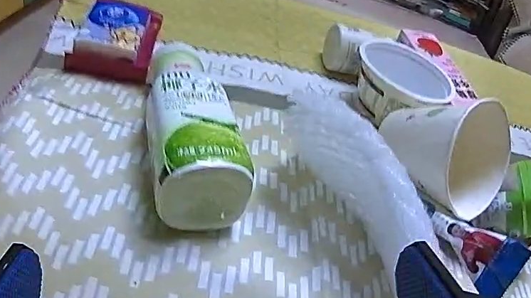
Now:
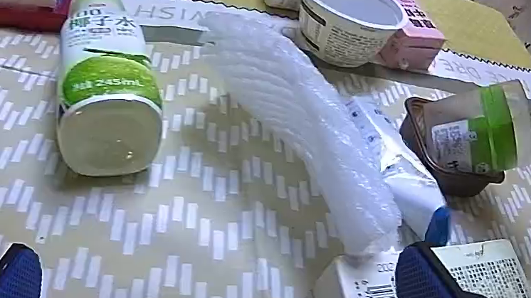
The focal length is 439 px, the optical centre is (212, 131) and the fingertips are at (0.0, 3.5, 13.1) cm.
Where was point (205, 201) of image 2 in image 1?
[280, 256]
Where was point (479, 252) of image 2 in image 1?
out of view
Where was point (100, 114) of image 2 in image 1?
[200, 178]
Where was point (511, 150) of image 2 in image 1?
out of view
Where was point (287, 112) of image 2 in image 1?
[358, 183]
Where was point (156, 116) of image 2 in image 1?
[249, 182]
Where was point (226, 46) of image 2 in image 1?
[309, 120]
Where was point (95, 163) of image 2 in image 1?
[187, 220]
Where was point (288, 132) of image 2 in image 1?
[351, 196]
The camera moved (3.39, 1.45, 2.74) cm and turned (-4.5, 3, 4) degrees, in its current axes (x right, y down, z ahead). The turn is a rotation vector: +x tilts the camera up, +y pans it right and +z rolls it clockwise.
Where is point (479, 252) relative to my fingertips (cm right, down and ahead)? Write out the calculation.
Same point in image 1: out of view, so can't triangulate
Depth by eye ≈ 18.5 cm
Right of the camera ≈ 13.4 cm
Down from the camera ≈ 6.1 cm
Offset = (right, down, depth) − fingertips = (13.4, 6.1, 18.5) − (0.0, 3.5, 13.1) = (13.4, 2.6, 5.4) cm
Would the fingertips close on that exact spot? no
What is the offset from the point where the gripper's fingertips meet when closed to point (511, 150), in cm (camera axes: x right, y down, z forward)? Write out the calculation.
Same point in image 1: out of view, so can't triangulate
Depth by eye ≈ 21.7 cm
Right of the camera ≈ 17.8 cm
Down from the camera ≈ 1.2 cm
Offset = (right, down, depth) − fingertips = (17.8, 1.2, 21.7) − (0.0, 3.5, 13.1) = (17.8, -2.3, 8.6) cm
Would the fingertips close on that exact spot? no
